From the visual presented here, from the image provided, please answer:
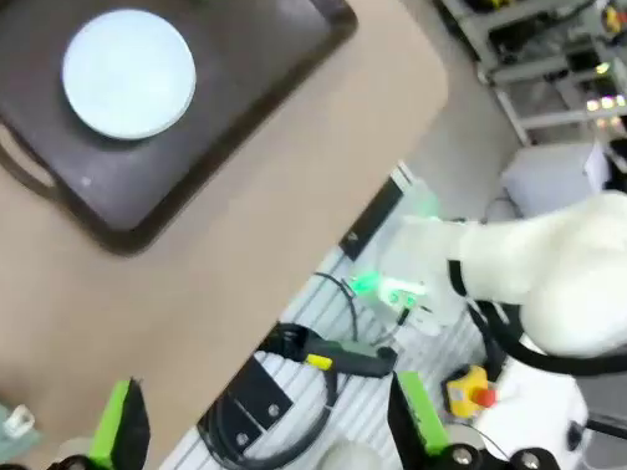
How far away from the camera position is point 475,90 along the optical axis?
6.746 feet

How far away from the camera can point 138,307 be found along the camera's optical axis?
0.404 meters

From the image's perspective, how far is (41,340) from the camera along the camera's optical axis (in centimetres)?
35.4

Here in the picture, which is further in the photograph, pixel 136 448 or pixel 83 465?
pixel 136 448

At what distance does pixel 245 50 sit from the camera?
0.458 meters

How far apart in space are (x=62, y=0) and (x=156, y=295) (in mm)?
311

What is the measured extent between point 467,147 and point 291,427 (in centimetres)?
169.4

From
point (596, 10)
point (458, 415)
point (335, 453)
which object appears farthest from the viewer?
point (596, 10)

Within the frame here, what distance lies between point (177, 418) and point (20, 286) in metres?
0.204

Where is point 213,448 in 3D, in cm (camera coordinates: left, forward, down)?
(14.0, 57.4, 29.8)

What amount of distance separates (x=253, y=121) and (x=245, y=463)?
47.8cm

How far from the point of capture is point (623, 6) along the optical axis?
1444mm

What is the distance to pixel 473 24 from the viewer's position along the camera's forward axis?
73.36 inches

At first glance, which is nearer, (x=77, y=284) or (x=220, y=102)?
(x=77, y=284)

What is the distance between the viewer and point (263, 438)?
621 millimetres

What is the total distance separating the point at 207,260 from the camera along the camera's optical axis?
1.447ft

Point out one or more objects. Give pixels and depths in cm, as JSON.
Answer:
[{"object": "light blue bowl", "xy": [127, 72], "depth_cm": 34.3}, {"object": "dark tray", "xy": [246, 60], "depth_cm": 45.9}]

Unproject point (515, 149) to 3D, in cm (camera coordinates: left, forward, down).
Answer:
(-106.9, 220.8, -46.0)
